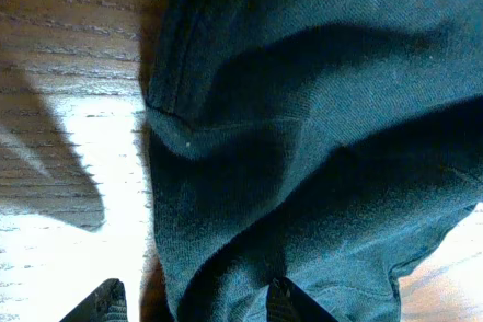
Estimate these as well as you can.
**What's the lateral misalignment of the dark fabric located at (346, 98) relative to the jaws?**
Right 4.1 centimetres

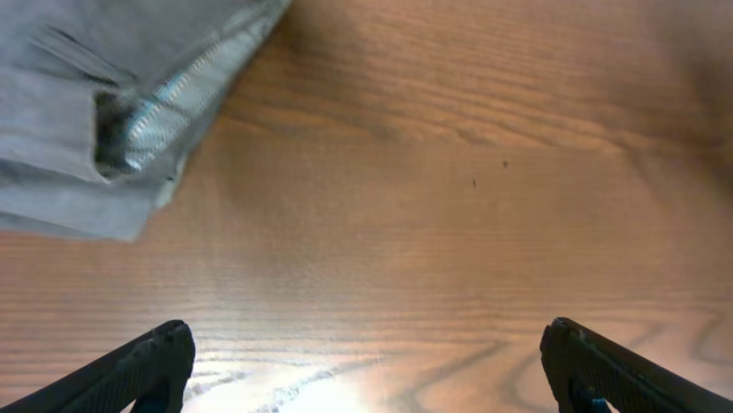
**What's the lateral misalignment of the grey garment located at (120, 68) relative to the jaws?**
Left 12.4 centimetres

